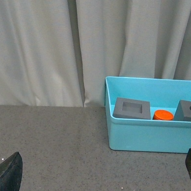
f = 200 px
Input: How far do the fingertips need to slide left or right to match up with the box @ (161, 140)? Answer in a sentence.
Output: The left-right offset of the box @ (161, 140) with respect to the end effector is 0.175 meters right.
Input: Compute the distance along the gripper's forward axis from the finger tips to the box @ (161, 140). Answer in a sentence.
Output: Counting only the direction the gripper points, the box @ (161, 140) is ahead of the jaw tips by 0.295 meters.
